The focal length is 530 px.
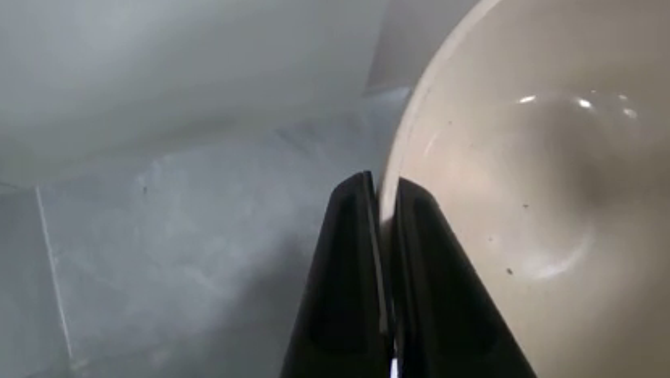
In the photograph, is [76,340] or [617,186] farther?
[76,340]

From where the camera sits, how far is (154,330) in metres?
0.666

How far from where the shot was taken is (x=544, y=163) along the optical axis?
0.161 metres

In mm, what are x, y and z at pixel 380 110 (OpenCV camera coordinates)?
(61, -105, 721)

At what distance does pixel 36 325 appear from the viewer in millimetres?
609

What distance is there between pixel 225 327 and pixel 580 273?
0.573m

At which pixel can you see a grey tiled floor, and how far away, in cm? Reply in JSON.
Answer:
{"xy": [152, 327], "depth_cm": 66.6}

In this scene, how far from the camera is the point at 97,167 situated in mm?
570

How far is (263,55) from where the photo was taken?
1.317 feet

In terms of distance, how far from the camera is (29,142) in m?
0.442

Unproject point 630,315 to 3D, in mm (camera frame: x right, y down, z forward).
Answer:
(92, 40, 160)

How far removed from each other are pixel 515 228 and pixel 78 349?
0.654m

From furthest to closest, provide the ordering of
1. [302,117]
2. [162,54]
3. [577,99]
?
[302,117], [162,54], [577,99]

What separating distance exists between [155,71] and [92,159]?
0.209m

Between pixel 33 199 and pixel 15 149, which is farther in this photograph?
pixel 33 199

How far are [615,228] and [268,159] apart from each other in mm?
566

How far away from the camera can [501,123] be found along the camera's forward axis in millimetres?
155

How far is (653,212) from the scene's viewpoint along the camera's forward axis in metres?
0.163
